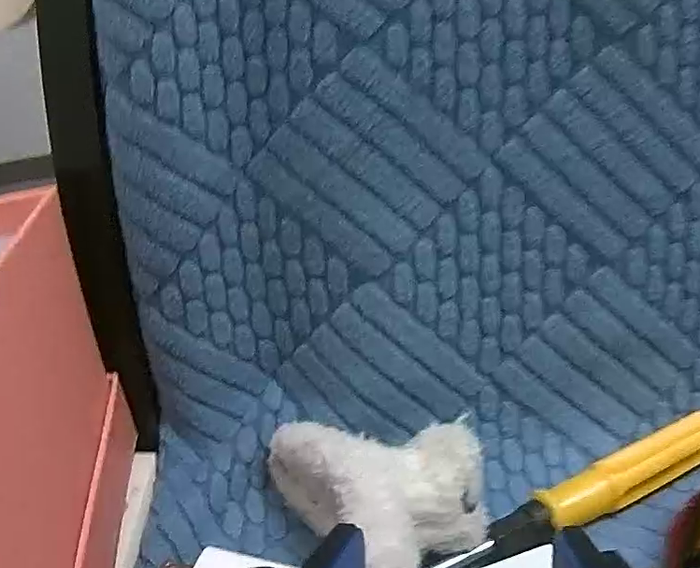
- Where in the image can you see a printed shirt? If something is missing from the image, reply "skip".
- skip
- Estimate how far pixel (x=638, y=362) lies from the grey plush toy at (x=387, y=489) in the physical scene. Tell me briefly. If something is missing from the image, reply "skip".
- Straight-line distance, the grey plush toy at (x=387, y=489) to pixel (x=638, y=362): 12.6 cm.
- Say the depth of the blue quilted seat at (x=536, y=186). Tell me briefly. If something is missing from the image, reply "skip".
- The blue quilted seat at (x=536, y=186) appears at a camera distance of 24.6 cm.
